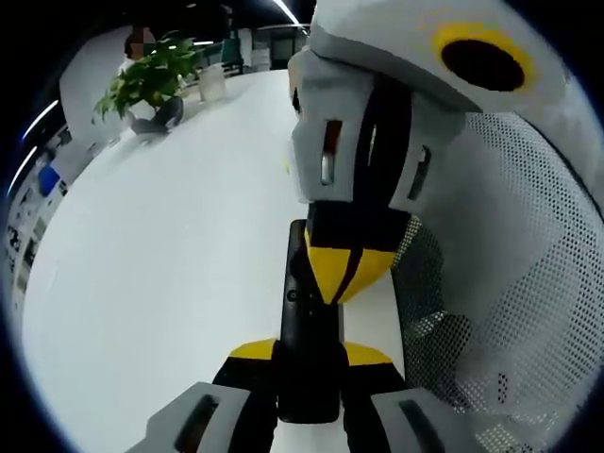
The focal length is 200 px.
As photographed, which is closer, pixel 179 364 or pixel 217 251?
pixel 179 364

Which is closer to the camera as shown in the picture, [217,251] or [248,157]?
[217,251]

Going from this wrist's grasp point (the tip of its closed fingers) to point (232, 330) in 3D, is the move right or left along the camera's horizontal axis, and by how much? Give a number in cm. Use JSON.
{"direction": "left", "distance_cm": 6.2}

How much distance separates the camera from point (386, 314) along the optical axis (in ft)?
0.50

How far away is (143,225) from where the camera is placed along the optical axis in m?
0.20

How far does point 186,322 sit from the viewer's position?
142mm

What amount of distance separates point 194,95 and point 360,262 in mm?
992

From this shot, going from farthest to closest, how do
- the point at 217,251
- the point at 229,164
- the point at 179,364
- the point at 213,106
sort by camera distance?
the point at 213,106, the point at 229,164, the point at 217,251, the point at 179,364

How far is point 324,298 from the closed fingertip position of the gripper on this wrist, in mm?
18

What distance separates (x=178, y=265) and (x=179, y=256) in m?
0.01

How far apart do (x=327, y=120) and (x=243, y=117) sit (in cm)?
41.3

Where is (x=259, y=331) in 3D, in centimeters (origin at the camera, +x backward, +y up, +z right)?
(-14.4, -7.1, -4.2)

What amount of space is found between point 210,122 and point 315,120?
455 millimetres

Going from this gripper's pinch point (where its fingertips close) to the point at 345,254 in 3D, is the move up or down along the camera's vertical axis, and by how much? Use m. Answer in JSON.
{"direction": "up", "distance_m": 0.043}

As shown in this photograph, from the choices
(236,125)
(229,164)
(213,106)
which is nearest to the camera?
(229,164)

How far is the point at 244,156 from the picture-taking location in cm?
27.3

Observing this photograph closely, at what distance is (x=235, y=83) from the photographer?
663 millimetres

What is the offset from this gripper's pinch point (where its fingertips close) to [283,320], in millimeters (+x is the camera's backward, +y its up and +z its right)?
(-9, -5, -17)

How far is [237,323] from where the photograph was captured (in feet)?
0.48

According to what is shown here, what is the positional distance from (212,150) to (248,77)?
0.84m

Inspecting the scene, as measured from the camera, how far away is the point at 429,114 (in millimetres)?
67

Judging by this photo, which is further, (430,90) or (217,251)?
(217,251)

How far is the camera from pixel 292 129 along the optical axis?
32.1cm

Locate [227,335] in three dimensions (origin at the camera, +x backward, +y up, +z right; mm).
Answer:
(-140, -76, -68)

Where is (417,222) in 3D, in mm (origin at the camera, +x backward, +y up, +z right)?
(-180, 20, 106)

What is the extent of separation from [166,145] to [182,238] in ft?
1.04

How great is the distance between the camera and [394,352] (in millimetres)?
134
